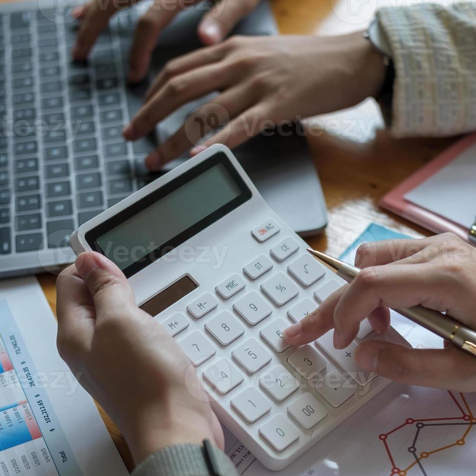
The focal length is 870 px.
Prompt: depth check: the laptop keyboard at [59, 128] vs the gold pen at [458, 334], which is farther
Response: laptop keyboard

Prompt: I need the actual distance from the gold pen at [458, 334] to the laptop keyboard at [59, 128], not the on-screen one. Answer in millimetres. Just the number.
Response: 348

